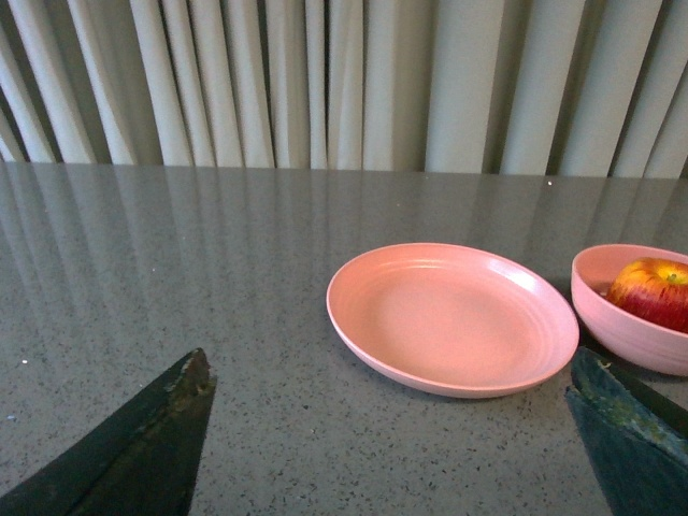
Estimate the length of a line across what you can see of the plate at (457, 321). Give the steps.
Physical span ≈ 18.5 cm
Opposite edges: (326, 299), (578, 341)
Apparent span = sqrt((578 - 326)^2 + (341 - 299)^2) = 255 px
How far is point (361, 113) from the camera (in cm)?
69.4
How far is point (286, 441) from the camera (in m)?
0.26
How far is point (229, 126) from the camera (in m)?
0.70
